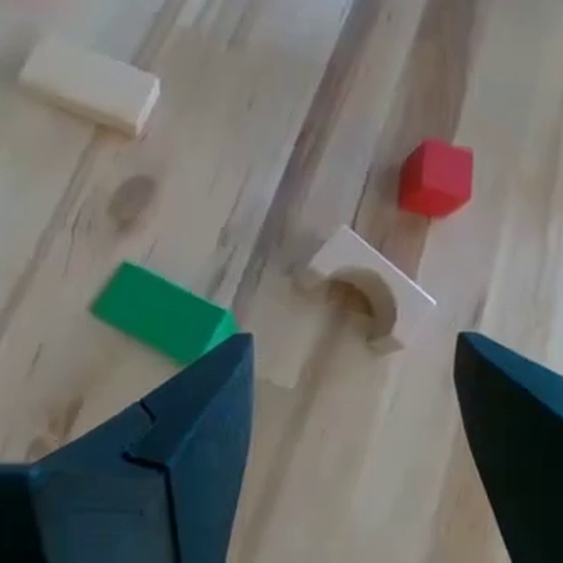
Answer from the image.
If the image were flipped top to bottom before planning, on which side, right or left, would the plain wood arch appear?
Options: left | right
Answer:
right
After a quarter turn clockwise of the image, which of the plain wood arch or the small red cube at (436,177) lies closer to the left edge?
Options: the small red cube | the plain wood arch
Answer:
the plain wood arch
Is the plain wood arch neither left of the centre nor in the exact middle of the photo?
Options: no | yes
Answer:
yes
